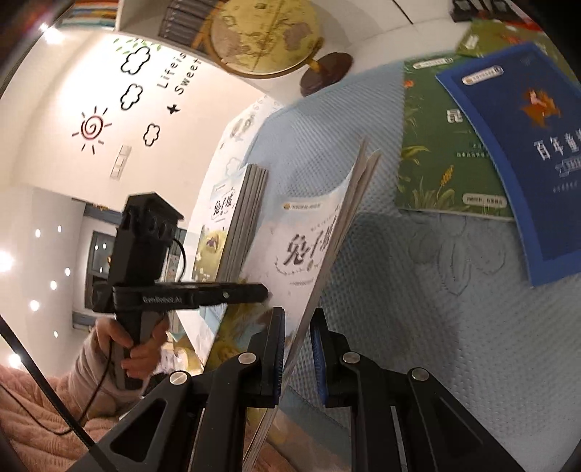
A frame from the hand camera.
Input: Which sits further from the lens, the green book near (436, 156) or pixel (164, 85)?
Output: I think pixel (164, 85).
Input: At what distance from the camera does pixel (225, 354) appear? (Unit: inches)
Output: Maybe 7.2 in.
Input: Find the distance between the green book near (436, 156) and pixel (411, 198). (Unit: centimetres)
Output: 4.6 cm
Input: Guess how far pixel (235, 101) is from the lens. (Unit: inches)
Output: Depth: 58.8 in.
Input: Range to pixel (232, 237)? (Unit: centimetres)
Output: Maybe 34.6 cm.
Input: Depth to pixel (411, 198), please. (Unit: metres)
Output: Maybe 0.166 m.
